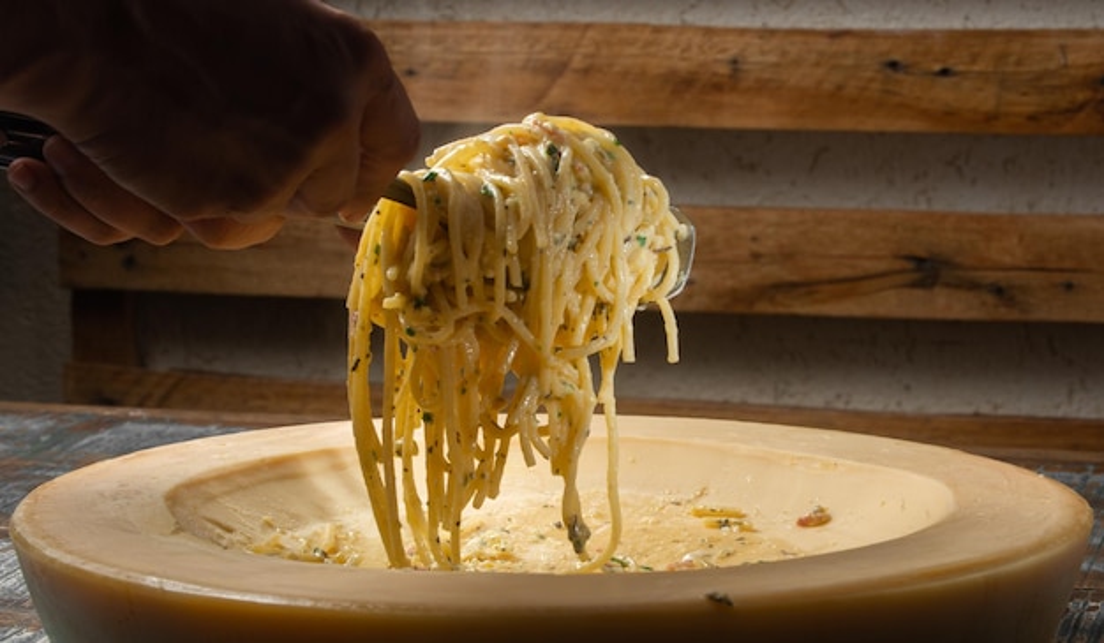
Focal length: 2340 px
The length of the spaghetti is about 195 millimetres.
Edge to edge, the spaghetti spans 137 millimetres.
